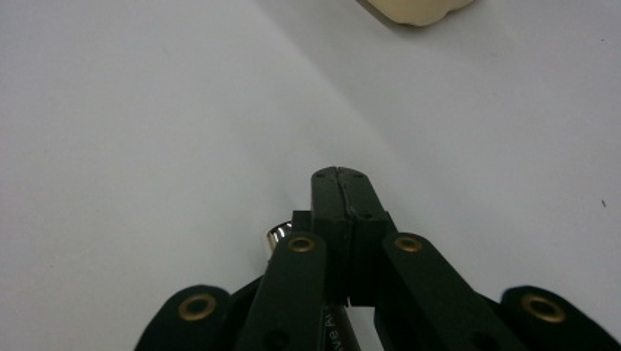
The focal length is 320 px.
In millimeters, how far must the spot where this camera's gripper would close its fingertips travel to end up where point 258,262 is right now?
39

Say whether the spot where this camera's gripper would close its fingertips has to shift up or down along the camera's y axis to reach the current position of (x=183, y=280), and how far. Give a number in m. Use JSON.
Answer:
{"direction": "down", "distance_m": 0.031}

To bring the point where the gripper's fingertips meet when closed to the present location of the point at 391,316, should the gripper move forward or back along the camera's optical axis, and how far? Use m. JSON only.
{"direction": "back", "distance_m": 0.047}

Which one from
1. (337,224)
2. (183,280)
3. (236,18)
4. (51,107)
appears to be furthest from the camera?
(236,18)

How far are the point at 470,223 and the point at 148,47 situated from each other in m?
0.168

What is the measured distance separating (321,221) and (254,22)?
0.434ft

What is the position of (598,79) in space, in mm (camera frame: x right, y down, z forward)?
(152, -50, 167)

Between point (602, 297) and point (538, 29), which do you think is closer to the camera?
point (602, 297)

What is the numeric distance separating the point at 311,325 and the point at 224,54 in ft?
0.466

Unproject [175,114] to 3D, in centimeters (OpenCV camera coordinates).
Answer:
(-6.0, -2.7, 14.1)

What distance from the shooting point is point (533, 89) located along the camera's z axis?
0.162 metres

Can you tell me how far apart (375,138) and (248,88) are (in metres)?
0.063

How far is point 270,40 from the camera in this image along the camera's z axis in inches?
6.37

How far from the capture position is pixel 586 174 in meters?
0.144

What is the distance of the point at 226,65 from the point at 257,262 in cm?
9.5

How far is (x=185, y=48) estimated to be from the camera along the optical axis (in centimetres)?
15.6

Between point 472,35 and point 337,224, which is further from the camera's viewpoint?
point 472,35

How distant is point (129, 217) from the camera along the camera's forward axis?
12.2 cm

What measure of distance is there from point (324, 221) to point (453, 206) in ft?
0.266

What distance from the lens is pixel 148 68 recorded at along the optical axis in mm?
150

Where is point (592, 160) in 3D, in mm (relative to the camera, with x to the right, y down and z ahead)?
(132, -7, 147)

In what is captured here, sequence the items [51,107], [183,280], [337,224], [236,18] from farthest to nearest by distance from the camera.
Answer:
[236,18], [51,107], [183,280], [337,224]

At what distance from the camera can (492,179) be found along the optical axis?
0.458 ft

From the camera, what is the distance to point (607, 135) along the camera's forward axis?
0.153 m

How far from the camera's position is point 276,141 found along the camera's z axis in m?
0.139

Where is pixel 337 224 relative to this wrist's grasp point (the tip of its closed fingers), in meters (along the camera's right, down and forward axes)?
(-0.002, 0.005, -0.038)

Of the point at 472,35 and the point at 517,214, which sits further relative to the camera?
the point at 472,35
